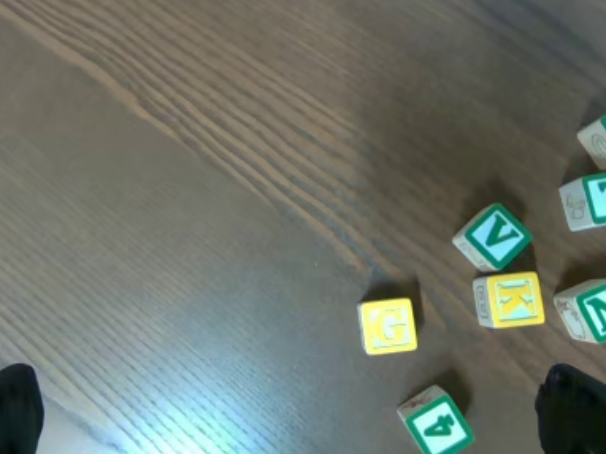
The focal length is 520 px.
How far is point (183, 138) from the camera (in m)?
0.36
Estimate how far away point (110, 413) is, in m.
0.34
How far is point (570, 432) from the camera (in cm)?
8.5
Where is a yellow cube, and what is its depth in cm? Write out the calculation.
Location: (384, 316)
Edges: (384, 301), (391, 353)
Apparent size = √((391 − 384)² + (353 − 301)²) = 52 px
Actual size ≈ 3.1 cm
Depth = focal length × actual size ÷ apparent size = 520 × 3.1 ÷ 52 = 31.0 cm
